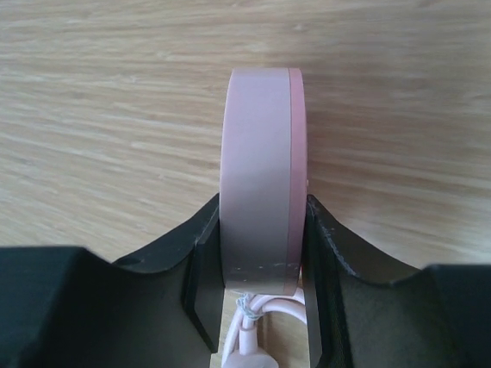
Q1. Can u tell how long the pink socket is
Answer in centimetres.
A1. The estimated length of the pink socket is 8.0 cm.

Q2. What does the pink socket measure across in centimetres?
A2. Edge to edge, the pink socket spans 2.6 cm.

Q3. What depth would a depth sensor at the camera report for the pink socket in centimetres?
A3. The pink socket appears at a camera distance of 10.3 cm.

